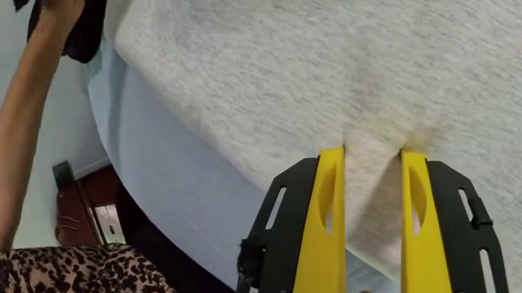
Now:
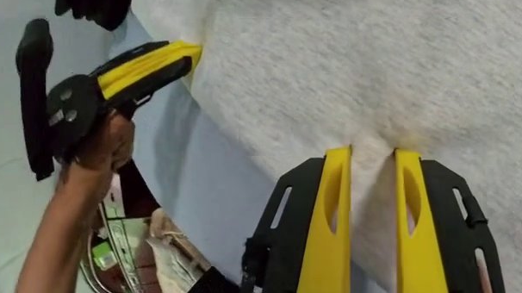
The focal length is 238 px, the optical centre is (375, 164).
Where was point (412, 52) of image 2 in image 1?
[408, 53]
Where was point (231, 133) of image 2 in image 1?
[227, 154]
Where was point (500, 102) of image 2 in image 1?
[501, 94]
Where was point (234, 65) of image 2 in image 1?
[221, 85]
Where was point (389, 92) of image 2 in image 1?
[389, 95]
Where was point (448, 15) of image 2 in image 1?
[441, 12]
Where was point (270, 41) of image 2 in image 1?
[257, 55]
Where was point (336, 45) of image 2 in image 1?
[327, 52]
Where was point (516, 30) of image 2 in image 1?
[509, 20]
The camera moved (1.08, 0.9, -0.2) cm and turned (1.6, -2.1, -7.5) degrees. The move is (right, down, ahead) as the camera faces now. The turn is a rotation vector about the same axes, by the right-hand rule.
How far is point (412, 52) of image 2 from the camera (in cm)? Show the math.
In image 1: (408, 53)
Lens distortion: too large to triangulate
Depth ≈ 14.1 cm
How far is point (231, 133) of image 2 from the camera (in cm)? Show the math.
In image 1: (227, 154)
Lens distortion: too large to triangulate
Depth ≈ 21.1 cm
